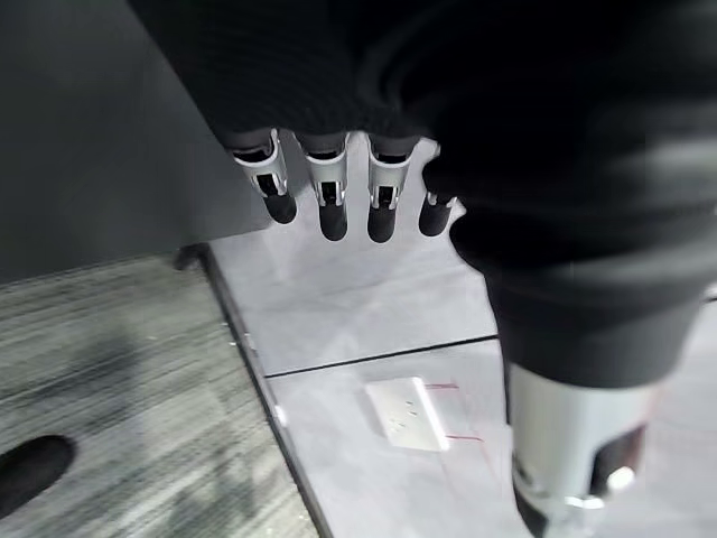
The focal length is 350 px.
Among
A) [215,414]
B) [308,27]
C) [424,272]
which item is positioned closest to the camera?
[308,27]

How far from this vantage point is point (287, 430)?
0.698 m

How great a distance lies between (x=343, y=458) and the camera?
579mm

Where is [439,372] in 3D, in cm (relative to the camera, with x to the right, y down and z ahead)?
(8.1, 9.3, 38.4)

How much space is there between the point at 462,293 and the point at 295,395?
0.419 metres

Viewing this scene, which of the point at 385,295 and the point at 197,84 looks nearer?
the point at 197,84

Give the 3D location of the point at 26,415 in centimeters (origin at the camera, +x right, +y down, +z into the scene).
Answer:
(-46.2, 17.5, 47.9)

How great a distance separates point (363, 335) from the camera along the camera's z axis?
45.4 centimetres

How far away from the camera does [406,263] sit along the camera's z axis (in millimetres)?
372

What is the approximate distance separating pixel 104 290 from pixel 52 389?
0.160 m

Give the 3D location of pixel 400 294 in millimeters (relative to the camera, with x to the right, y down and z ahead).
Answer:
(39, 7, 390)

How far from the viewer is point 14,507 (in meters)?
0.442

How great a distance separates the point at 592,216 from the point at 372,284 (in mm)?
363

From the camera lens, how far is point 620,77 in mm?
43

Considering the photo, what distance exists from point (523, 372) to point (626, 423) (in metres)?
0.023

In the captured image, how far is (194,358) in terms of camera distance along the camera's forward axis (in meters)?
0.635

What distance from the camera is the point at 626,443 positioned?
0.261 feet

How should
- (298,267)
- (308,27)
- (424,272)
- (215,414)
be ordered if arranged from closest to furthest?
(308,27) < (424,272) < (298,267) < (215,414)

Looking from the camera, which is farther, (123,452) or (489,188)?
(123,452)

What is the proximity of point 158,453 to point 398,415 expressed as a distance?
403 mm

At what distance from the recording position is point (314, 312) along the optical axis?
0.515 metres

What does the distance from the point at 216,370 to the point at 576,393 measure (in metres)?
0.672
